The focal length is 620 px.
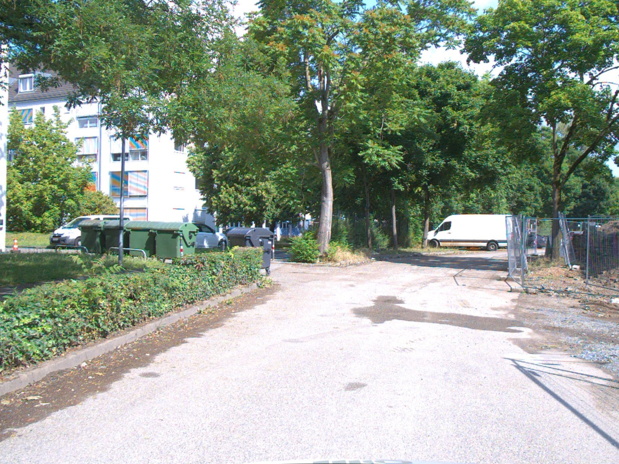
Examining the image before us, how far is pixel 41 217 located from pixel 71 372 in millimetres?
41379

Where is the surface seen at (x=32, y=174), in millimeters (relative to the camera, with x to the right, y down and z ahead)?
(-18379, -3669, 42103)

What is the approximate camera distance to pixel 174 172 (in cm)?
5545

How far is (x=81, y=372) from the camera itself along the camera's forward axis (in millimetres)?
6503

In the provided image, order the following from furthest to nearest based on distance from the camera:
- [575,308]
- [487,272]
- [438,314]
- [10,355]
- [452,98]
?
[452,98] → [487,272] → [575,308] → [438,314] → [10,355]

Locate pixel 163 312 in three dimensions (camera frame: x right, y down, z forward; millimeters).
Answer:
(-2196, 1154, 9473)

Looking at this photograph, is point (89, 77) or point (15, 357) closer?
point (15, 357)

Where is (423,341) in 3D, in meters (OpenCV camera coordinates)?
(1.74, 1.61, 9.56)

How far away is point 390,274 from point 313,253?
344 centimetres

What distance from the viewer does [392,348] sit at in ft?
28.9

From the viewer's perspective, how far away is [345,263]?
83.3 feet

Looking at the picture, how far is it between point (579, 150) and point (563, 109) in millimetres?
7380

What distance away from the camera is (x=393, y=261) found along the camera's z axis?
31562 millimetres

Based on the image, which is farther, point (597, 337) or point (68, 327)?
point (597, 337)

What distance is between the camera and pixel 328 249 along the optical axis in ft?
85.8

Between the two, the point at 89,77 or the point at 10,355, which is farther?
the point at 89,77

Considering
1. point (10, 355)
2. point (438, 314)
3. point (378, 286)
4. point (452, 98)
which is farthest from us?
point (452, 98)

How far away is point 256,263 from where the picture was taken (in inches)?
623

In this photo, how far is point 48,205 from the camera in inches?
1662

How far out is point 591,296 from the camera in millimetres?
15347

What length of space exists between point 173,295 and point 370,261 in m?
20.4

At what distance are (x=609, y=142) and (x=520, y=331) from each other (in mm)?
12751

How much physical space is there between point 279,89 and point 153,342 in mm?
7659
